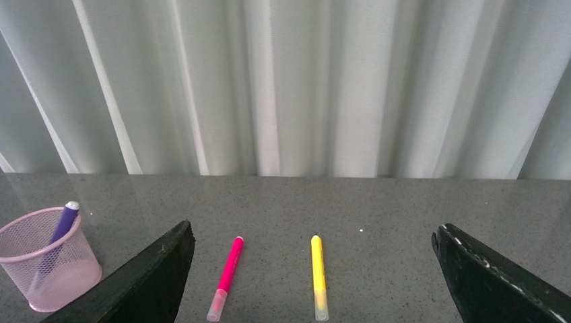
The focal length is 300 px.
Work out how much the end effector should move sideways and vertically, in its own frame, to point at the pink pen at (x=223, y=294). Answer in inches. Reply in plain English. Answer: The alignment correction needed for the pink pen at (x=223, y=294) in the end effector's frame is 3.6 in to the left and 10.5 in down.
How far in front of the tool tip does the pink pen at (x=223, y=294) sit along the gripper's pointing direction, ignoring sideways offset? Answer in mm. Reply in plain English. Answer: Only counting the approach direction, the pink pen at (x=223, y=294) is forward of the fingertip plane by 168 mm.
